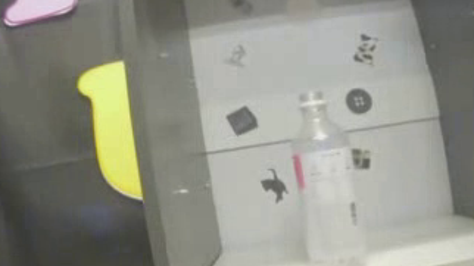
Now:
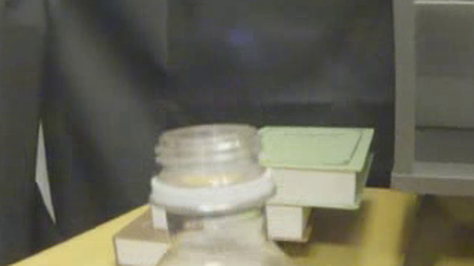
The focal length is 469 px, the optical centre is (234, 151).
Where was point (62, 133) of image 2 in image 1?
out of view
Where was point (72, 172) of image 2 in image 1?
out of view
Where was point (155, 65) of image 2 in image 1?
out of view
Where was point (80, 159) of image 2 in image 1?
out of view
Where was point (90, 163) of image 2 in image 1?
out of view
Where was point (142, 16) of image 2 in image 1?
out of view
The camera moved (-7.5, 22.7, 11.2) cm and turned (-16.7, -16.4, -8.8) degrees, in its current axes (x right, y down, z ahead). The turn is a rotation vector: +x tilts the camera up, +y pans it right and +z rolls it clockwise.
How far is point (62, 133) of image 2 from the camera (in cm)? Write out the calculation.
In image 1: out of view, so can't triangulate
Depth: about 102.9 cm
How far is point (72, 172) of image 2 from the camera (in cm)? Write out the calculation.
In image 1: out of view, so can't triangulate
Depth: about 105.6 cm
